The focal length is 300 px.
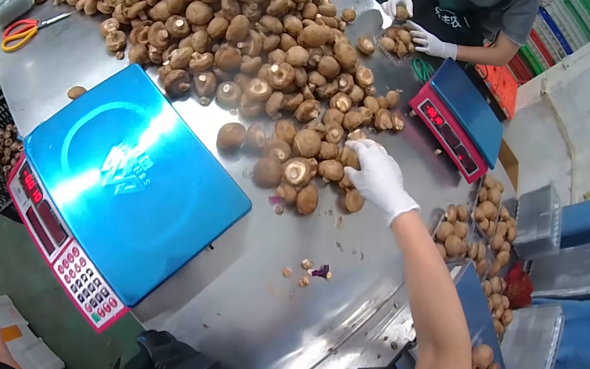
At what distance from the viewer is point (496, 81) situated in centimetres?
133.7

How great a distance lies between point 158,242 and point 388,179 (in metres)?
0.330

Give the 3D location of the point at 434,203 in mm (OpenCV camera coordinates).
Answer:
(375, 50, 727)

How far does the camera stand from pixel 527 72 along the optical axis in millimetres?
1764

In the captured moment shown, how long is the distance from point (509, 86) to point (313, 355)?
184.5 centimetres

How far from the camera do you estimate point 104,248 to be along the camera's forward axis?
0.309m

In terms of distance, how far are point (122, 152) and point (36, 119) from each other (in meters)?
0.251

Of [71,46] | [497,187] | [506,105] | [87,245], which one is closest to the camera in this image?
[87,245]

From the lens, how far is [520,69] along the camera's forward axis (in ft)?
5.624

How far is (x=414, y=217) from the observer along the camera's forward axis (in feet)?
1.262

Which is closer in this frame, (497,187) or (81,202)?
(81,202)

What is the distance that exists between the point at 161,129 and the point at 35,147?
0.196m

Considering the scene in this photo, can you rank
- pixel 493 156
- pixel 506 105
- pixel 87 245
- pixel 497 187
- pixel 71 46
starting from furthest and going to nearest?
pixel 506 105
pixel 497 187
pixel 493 156
pixel 71 46
pixel 87 245

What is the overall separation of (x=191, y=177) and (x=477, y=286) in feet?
1.816

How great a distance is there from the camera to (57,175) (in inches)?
11.85

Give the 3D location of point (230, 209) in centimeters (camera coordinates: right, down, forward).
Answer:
(-8.6, 3.4, 38.6)

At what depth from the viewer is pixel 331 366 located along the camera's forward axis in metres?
0.444

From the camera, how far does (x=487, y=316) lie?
465 mm

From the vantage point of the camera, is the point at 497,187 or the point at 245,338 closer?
the point at 245,338

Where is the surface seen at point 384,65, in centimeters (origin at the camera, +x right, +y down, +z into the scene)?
(26.9, -34.5, 78.6)

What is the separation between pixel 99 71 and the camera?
465 millimetres

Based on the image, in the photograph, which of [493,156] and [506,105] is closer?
[493,156]

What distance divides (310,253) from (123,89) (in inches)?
16.66
